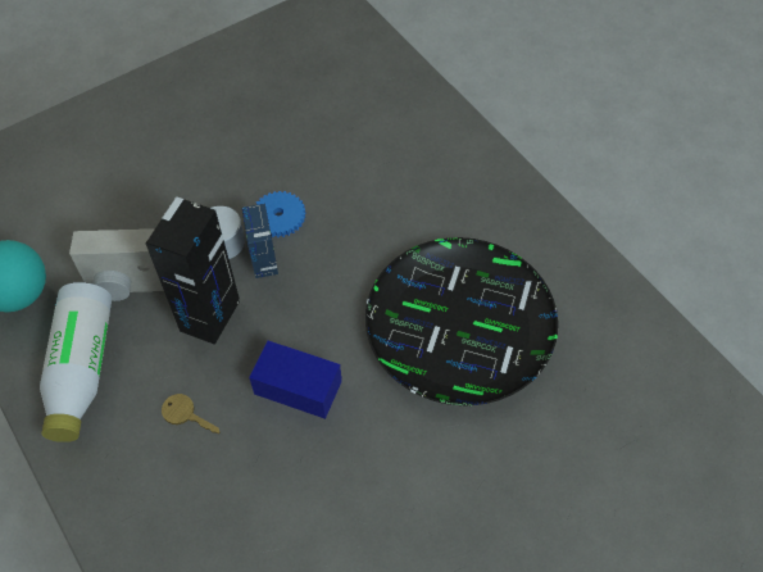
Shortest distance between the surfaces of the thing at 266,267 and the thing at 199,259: 0.03 metres
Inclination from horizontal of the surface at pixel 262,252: 90 degrees
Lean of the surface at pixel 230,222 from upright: 90 degrees
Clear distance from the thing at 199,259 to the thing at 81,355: 0.06 metres
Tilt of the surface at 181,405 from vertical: 90 degrees
